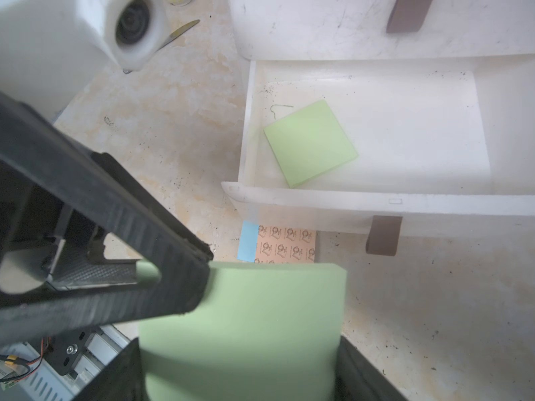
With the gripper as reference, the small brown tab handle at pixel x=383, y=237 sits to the right.
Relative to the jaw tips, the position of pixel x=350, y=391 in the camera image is lower.
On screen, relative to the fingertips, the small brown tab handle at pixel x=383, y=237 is higher.
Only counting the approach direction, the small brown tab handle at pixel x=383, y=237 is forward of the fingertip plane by 3.6 in.
